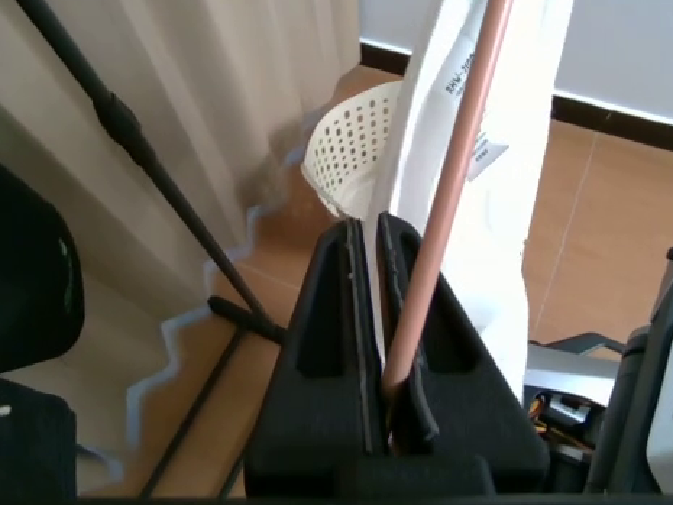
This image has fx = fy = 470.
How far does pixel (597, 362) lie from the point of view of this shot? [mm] 866
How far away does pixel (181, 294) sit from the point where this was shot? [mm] 1136
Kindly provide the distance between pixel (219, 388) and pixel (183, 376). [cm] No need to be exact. 11
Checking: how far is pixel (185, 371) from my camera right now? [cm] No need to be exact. 120
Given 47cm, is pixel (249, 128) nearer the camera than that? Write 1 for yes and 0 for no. 0
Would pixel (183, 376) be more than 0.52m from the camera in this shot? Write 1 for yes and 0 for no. 1
